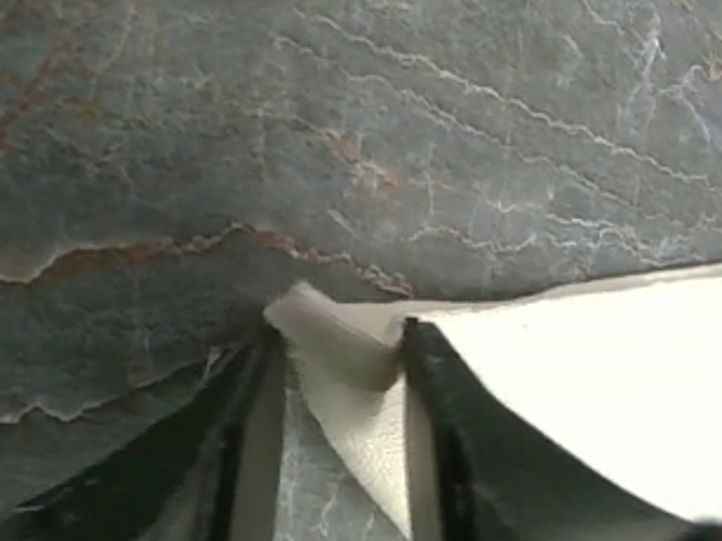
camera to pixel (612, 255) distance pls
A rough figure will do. The camera is separated from pixel (612, 255) by 21cm.
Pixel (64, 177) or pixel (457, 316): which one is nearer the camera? Of pixel (64, 177) and pixel (457, 316), the camera is closer to pixel (64, 177).
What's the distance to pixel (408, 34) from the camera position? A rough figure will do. Along the camera's viewing axis, pixel (408, 34) is 16cm out.
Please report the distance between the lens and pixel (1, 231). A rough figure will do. Measured from the camera, pixel (1, 231) is 12cm away.
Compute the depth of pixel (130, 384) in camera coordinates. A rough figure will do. The range from the camera to pixel (130, 384) is 14cm.
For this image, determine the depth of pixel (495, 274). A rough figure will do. From the lens, pixel (495, 274) is about 19cm away.
